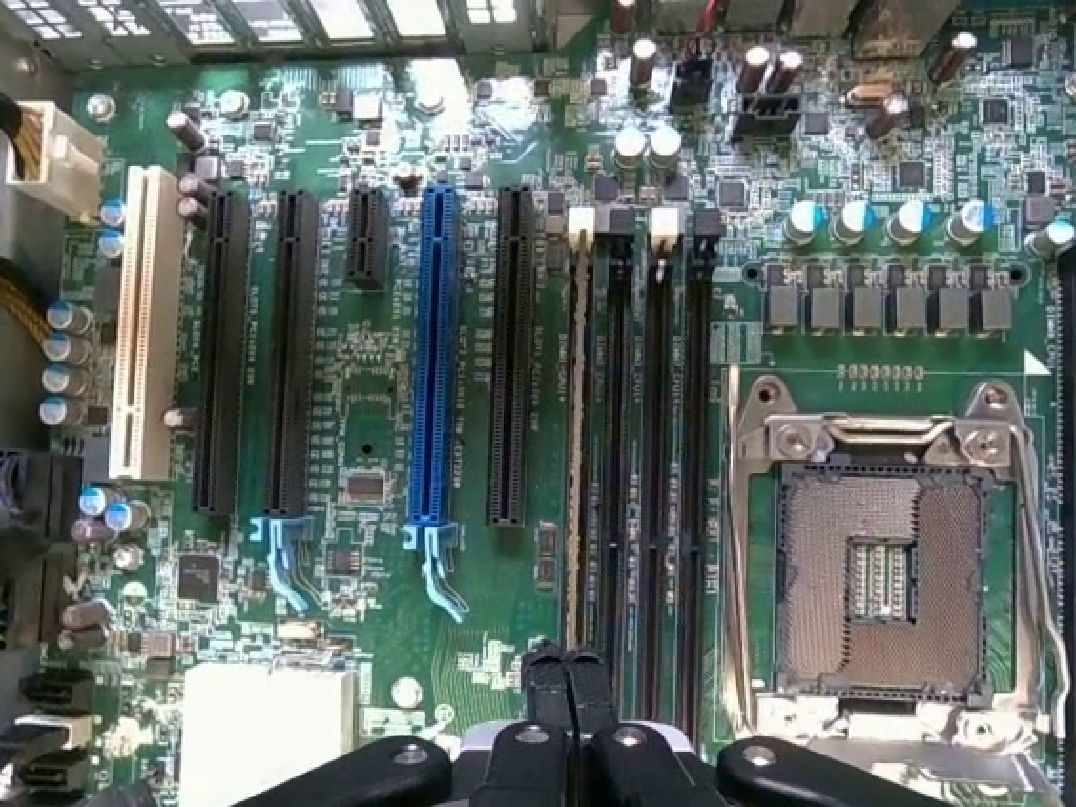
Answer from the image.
The CPU socket: how wide?
=> 8 centimetres
How much distance separates the camera from the CPU socket?
=> 19 centimetres
